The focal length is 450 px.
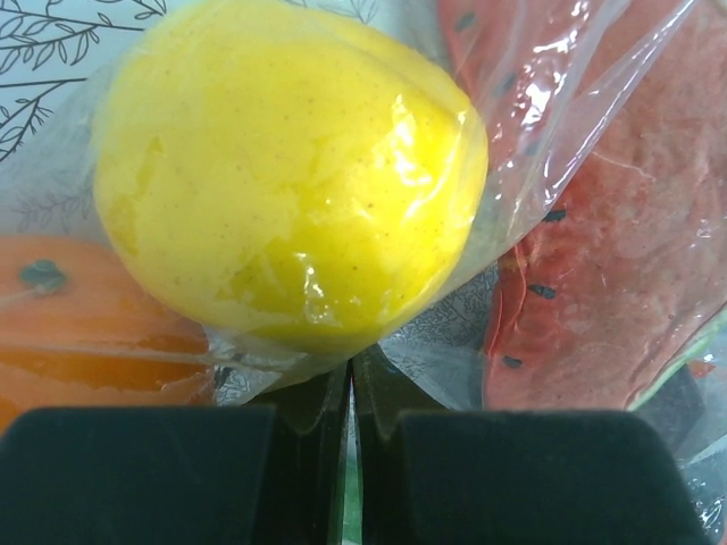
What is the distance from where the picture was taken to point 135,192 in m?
0.094

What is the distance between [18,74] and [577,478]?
0.125 m

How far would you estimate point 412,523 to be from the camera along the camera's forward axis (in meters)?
0.030

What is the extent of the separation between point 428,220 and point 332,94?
0.035 meters

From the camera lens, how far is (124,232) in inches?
3.85

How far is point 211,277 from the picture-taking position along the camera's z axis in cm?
9.9

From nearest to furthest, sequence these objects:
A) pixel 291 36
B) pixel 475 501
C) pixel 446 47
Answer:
pixel 475 501 → pixel 291 36 → pixel 446 47

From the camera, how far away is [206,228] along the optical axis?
9.5 centimetres

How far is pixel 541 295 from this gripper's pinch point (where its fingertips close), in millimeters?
79

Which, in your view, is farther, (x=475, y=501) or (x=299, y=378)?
(x=299, y=378)

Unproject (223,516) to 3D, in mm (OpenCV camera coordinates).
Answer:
(-9, 16, 29)

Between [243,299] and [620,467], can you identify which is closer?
[620,467]

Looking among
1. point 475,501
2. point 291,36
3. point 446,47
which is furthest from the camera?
point 446,47

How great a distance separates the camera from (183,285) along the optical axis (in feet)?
0.331

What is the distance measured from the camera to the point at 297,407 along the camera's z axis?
0.077 meters

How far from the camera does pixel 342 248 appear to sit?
0.318ft

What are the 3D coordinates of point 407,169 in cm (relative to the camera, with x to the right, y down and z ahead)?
(1.2, -2.3, 9.8)

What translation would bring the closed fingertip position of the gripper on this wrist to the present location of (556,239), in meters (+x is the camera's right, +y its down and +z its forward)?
(0.078, -0.032, 0.020)

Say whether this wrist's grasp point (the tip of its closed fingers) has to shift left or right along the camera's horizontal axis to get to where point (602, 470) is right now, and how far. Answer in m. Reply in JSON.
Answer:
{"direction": "right", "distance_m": 0.019}

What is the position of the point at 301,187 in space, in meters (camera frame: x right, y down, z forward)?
(-0.011, -0.018, 0.092)

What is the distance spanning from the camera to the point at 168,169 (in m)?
0.093

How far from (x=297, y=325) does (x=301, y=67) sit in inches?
2.20

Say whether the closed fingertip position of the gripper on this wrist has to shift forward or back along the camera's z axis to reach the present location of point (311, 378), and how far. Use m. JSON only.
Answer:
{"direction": "back", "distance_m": 0.056}

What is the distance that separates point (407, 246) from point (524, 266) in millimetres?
86

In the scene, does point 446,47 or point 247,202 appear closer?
point 247,202

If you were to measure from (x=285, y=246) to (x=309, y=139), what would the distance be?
2.3cm
